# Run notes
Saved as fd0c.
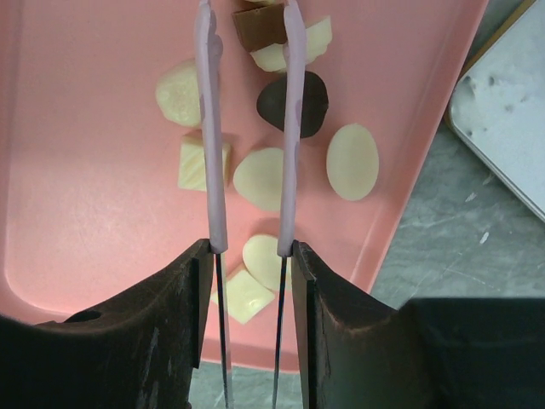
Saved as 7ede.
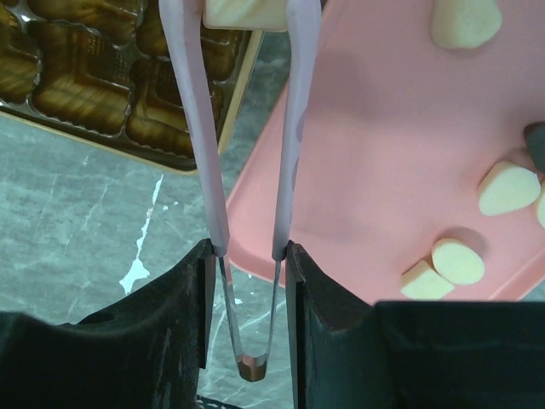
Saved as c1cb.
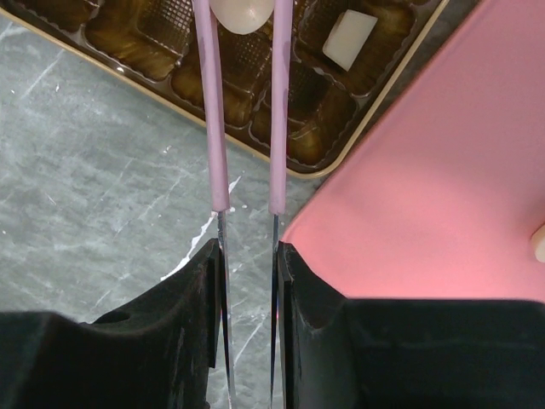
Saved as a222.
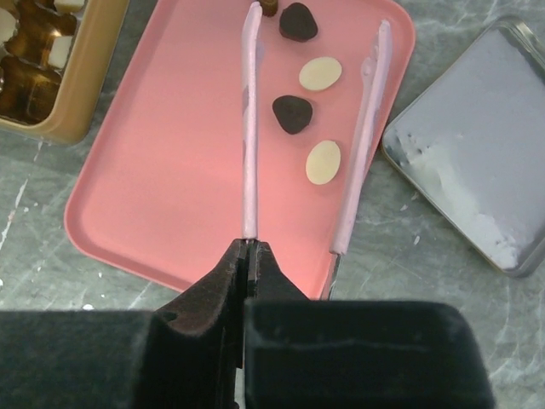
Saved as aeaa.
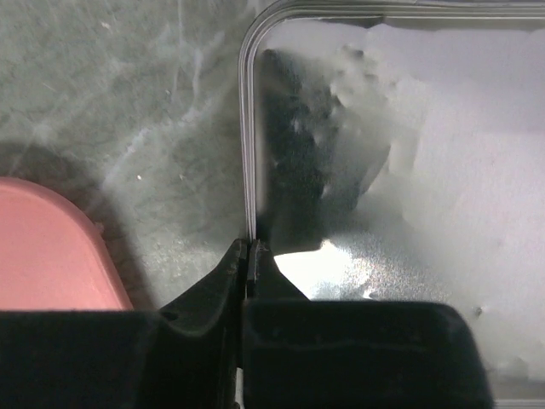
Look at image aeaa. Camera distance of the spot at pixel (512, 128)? The spot at pixel (512, 128) sits 142 millimetres from the camera.
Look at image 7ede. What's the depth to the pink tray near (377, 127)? Seen from the camera, the pink tray near (377, 127) lies at a depth of 219 millimetres.
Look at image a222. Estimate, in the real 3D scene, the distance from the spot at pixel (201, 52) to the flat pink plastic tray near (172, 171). Going straight from the spot at pixel (201, 52) to the flat pink plastic tray near (172, 171) covers 107 millimetres.
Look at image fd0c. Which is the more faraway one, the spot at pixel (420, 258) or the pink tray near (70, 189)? Given the spot at pixel (420, 258) and the pink tray near (70, 189), the farther one from the lens is the spot at pixel (420, 258).
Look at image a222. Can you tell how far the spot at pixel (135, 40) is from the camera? The z-distance from the camera to the spot at pixel (135, 40) is 319 millimetres.
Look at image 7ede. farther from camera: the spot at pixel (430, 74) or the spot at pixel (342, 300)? Between the spot at pixel (430, 74) and the spot at pixel (342, 300), the one lying at greater depth is the spot at pixel (430, 74).
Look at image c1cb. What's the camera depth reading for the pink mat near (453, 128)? The distance between the lens and the pink mat near (453, 128) is 226 millimetres.
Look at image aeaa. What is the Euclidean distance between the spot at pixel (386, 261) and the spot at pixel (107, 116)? In the real scene, the spot at pixel (386, 261) and the spot at pixel (107, 116) are separated by 125 millimetres, point to point.
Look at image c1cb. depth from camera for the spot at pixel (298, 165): In camera coordinates, the spot at pixel (298, 165) has a depth of 192 millimetres.
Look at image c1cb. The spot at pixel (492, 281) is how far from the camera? The spot at pixel (492, 281) is at a depth of 270 millimetres.
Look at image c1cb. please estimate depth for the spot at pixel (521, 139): By my estimate, the spot at pixel (521, 139) is 227 millimetres from the camera.
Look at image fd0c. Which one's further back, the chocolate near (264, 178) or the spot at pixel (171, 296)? Of the two, the chocolate near (264, 178) and the spot at pixel (171, 296), the farther is the chocolate near (264, 178).
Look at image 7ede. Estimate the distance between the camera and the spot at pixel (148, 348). Measured from the camera, the spot at pixel (148, 348) is 68 millimetres away.
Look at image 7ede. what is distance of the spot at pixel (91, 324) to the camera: Looking through the camera, the spot at pixel (91, 324) is about 67 millimetres away.
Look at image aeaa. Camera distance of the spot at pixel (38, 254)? The distance from the camera to the spot at pixel (38, 254) is 141 millimetres.
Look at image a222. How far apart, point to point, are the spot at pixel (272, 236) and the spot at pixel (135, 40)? Between the spot at pixel (272, 236) and the spot at pixel (135, 40), the distance is 209 millimetres.
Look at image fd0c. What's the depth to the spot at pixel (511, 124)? The scene depth at the spot at pixel (511, 124) is 211 millimetres.
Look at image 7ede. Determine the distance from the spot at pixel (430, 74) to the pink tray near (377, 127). The real-world distance between the spot at pixel (430, 74) and the pink tray near (377, 127) is approximately 39 millimetres.
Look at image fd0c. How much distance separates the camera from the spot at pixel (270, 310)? The camera is separated from the spot at pixel (270, 310) by 235 millimetres.
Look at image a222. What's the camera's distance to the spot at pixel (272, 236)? The camera's distance to the spot at pixel (272, 236) comes out to 321 millimetres.
